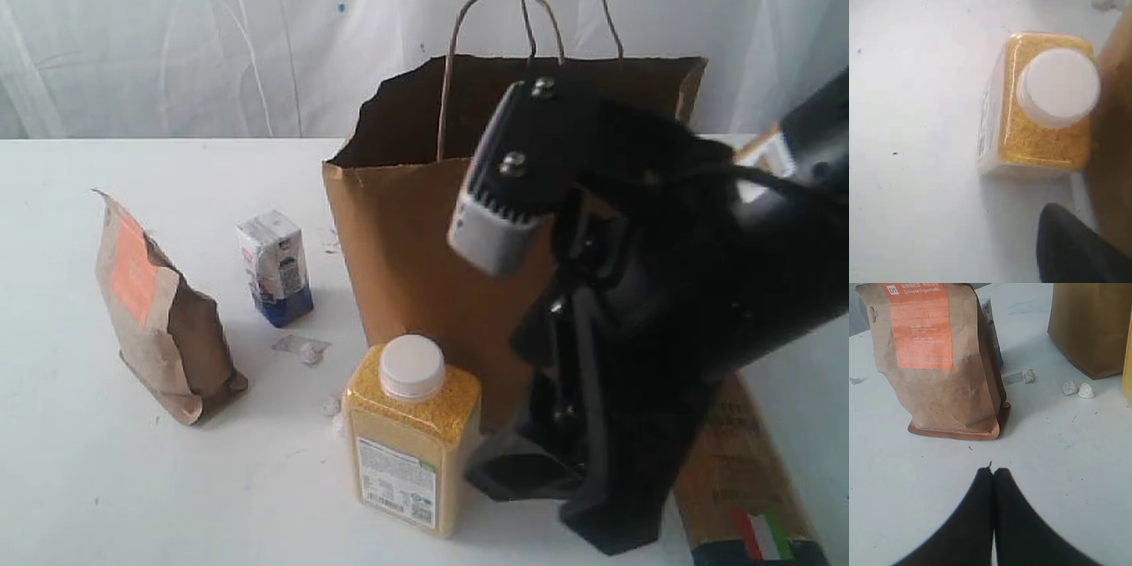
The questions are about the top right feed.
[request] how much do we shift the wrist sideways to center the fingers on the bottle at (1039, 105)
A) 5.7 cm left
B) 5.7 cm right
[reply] B
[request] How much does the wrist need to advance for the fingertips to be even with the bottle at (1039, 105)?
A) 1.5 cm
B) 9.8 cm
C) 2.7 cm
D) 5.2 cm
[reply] B
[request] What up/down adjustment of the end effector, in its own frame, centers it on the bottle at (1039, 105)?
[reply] 1.4 cm up
